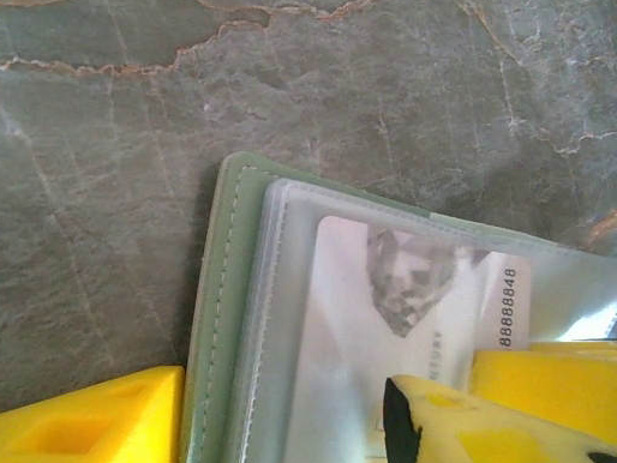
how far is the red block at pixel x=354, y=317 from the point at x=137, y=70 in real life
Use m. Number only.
Not in view.
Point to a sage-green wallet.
x=211, y=299
